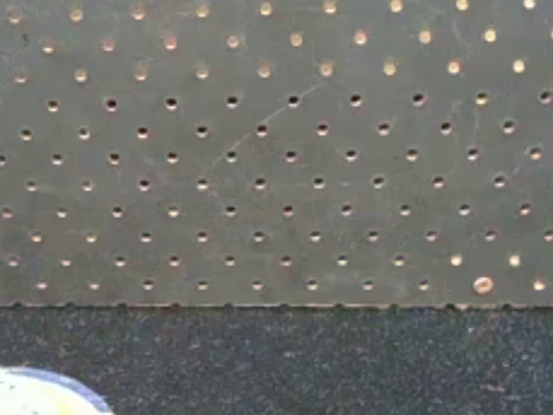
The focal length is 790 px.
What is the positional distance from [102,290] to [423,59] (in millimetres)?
176

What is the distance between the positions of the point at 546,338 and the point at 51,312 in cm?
22.5

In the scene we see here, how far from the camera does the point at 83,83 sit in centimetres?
32.8

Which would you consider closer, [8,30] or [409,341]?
[8,30]

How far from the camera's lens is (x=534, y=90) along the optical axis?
0.347 metres

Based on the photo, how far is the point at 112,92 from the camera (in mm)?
331

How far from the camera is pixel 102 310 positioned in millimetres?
376

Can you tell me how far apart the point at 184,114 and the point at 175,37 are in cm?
3.4

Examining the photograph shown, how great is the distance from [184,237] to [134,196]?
0.101 ft

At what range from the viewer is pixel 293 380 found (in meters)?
0.342

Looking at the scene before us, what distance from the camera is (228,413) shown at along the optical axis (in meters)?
0.321

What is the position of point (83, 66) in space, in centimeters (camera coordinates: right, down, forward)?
(-8.1, -6.0, 32.5)

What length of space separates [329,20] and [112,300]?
16.3 cm

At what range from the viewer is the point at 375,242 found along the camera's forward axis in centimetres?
37.3

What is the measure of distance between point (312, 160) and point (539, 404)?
13.3 cm

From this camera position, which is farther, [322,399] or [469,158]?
[469,158]

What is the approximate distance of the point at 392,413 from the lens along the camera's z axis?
329 millimetres

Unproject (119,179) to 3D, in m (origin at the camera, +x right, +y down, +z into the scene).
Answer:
(-0.070, -0.013, 0.349)

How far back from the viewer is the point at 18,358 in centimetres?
34.0

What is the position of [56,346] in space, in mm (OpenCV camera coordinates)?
(-100, 64, 350)

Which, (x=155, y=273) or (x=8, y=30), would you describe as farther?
(x=155, y=273)
